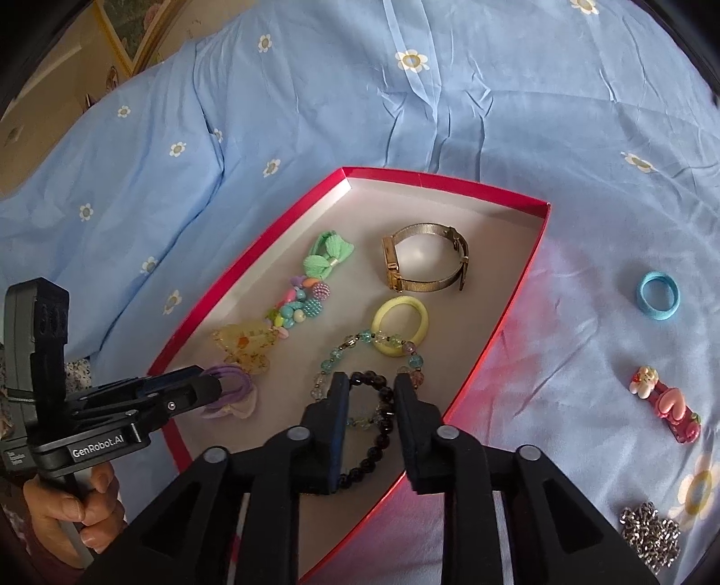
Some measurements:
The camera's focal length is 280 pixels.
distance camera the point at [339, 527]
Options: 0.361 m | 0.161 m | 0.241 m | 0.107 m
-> 0.107 m
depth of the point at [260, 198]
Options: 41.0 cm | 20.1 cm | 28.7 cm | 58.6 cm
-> 41.0 cm
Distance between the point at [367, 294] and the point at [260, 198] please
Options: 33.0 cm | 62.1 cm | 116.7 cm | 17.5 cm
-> 33.0 cm
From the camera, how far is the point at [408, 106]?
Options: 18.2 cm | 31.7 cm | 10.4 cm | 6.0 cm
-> 31.7 cm
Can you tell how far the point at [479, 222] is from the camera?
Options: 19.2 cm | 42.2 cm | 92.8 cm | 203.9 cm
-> 19.2 cm
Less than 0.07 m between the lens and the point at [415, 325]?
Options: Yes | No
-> No
